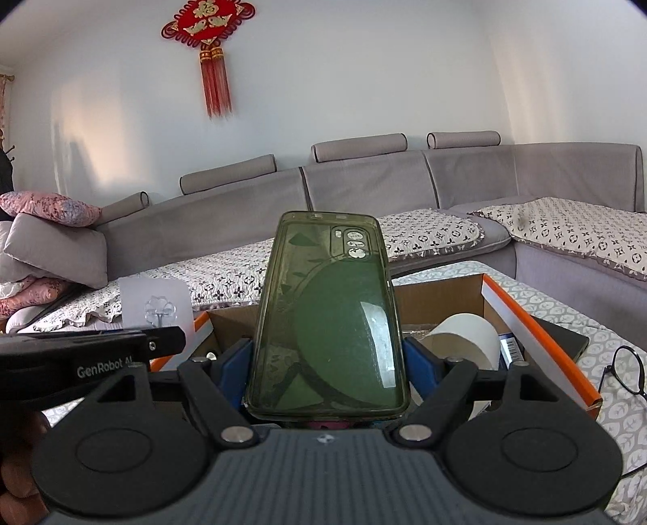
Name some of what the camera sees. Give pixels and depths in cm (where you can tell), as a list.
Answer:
- green translucent phone case [330, 323]: 12.0 cm
- white tape roll [465, 339]

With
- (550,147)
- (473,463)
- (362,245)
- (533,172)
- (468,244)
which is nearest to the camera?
(473,463)

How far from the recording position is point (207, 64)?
105.4 cm

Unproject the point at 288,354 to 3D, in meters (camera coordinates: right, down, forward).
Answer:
(-0.016, 0.029, 0.111)

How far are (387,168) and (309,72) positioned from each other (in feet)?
1.954

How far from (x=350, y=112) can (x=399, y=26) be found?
60.4 cm

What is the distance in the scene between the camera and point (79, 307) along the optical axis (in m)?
0.778

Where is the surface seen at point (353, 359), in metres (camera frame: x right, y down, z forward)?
(0.009, 0.031, 0.110)

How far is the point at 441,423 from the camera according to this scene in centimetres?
5.8

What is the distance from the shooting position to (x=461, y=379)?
7.6 centimetres

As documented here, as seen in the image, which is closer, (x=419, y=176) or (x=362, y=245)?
(x=362, y=245)

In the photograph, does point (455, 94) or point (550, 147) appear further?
point (455, 94)

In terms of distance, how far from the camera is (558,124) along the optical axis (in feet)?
3.262

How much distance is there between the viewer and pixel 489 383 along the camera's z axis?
0.076m

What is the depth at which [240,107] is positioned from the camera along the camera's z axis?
117.4 centimetres

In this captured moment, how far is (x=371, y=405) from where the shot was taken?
0.099 metres

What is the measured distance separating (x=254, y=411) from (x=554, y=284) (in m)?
0.866

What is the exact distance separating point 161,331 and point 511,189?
1.647 meters
